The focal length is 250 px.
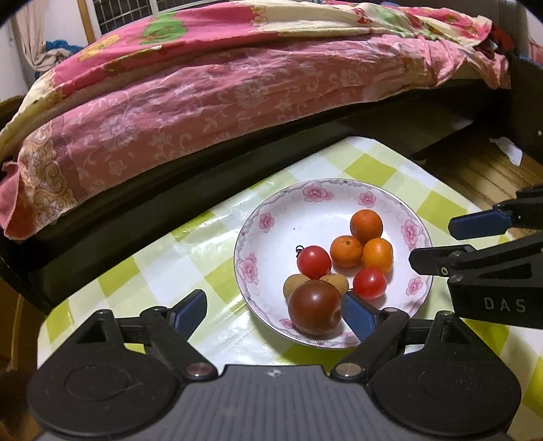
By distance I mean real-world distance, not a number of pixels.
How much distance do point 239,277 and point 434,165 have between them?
0.86 meters

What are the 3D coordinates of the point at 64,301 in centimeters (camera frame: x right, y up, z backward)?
(-26.8, -8.5, -23.4)

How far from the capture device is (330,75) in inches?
11.74

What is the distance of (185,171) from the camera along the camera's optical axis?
0.28 m

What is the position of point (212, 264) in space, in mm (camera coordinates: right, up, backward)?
(-63, -31, -259)

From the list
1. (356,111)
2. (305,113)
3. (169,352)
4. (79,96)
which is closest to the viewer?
(169,352)

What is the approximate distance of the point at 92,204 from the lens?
246mm

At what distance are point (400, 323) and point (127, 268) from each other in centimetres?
28.2

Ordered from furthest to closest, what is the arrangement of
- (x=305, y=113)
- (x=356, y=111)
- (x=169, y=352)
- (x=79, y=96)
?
(x=356, y=111) > (x=305, y=113) > (x=79, y=96) > (x=169, y=352)

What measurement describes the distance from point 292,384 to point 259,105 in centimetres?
30.1

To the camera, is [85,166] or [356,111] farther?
[356,111]

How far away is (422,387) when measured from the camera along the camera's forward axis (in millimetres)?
45

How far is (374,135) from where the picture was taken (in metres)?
0.39

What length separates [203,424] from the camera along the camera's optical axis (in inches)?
1.57

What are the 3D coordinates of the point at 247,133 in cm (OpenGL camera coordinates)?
(-3.1, 12.7, -29.6)

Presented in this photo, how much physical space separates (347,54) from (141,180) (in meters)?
0.34

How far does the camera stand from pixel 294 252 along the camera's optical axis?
24.9 cm

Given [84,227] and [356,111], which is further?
[356,111]

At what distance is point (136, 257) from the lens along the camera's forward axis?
0.881ft

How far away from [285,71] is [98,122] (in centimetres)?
23.3

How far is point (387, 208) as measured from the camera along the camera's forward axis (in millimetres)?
244

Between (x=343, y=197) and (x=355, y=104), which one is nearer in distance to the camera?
(x=343, y=197)
